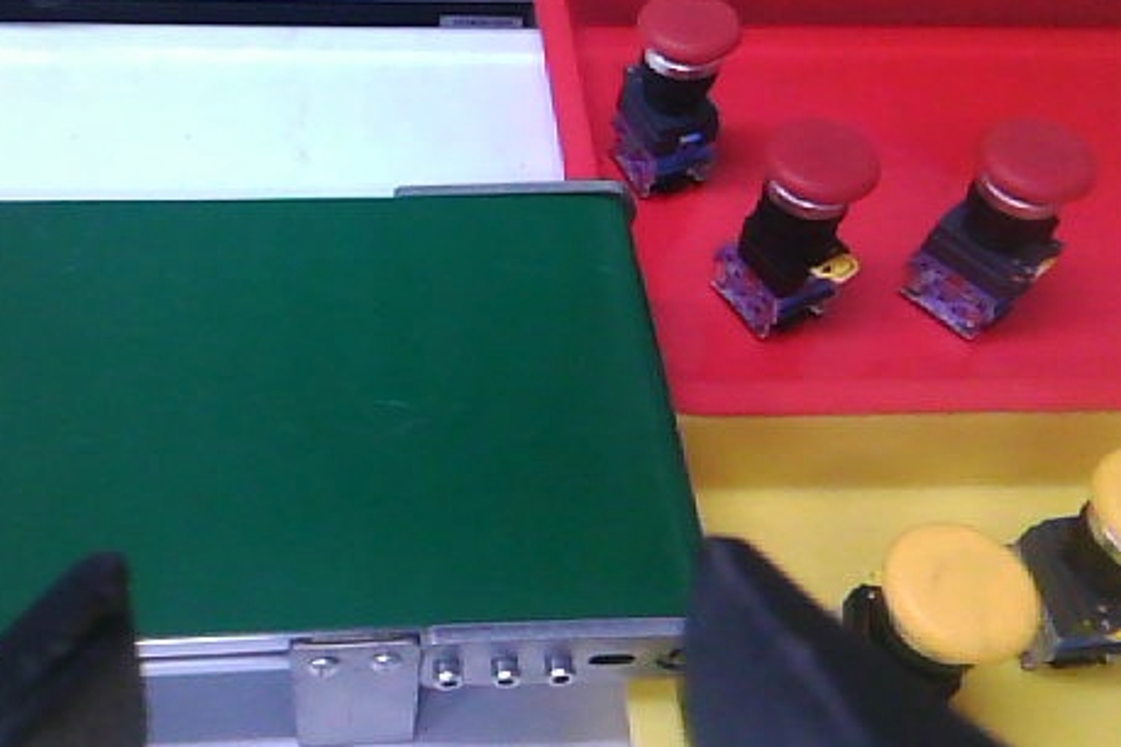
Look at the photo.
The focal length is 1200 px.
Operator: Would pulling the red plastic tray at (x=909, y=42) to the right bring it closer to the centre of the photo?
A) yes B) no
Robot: B
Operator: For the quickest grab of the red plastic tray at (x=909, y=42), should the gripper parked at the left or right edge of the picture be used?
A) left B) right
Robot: B
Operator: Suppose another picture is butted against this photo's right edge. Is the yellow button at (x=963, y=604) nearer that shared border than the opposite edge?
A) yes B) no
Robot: A
